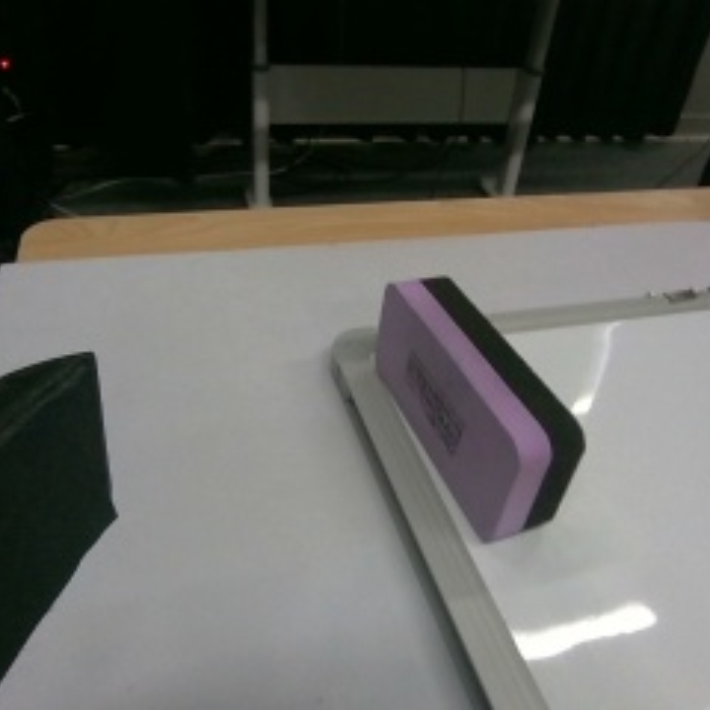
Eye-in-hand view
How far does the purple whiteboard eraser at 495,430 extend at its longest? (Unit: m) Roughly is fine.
0.11 m
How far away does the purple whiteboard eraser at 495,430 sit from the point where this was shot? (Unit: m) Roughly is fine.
0.21 m
